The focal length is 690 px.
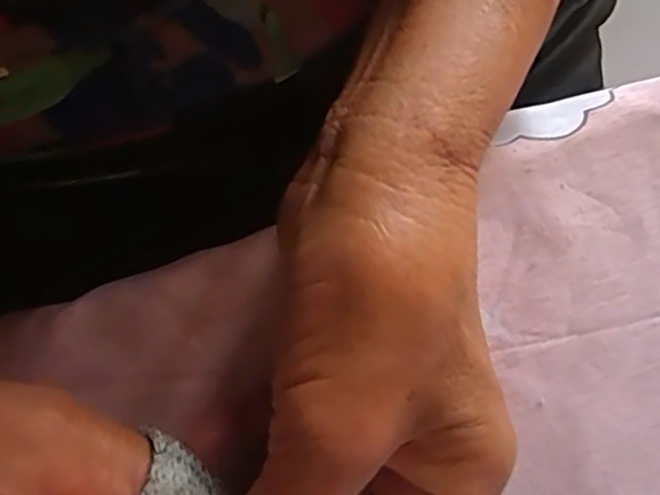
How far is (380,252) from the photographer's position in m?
0.148

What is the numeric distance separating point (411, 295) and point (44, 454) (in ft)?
0.304

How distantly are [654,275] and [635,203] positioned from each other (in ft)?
0.082

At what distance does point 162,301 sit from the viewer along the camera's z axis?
0.779 feet

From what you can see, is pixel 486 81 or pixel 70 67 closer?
pixel 486 81

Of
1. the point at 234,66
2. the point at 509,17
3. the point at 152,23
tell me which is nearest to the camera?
the point at 509,17

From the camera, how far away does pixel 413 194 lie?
154mm

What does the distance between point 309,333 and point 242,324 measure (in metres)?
0.084

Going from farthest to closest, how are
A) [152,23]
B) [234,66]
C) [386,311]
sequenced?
[234,66] → [152,23] → [386,311]

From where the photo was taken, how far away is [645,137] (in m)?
0.236

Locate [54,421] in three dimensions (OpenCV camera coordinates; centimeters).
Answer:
(-6.5, 4.1, 16.9)

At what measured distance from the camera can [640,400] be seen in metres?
0.226

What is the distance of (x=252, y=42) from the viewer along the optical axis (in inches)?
8.68

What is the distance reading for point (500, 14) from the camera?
0.173 m

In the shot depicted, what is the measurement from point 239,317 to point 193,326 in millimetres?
16

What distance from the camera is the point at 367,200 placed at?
0.153 m

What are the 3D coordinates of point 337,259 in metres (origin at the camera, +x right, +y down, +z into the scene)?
(0.002, 0.002, 0.151)

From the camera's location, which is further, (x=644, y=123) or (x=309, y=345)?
(x=644, y=123)

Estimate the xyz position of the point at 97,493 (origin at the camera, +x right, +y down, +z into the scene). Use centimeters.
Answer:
(-5.4, 5.7, 16.8)

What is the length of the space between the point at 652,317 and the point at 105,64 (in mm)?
192

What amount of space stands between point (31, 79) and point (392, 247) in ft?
0.416

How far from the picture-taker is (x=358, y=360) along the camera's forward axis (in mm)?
148

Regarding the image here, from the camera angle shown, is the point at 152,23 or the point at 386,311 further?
the point at 152,23
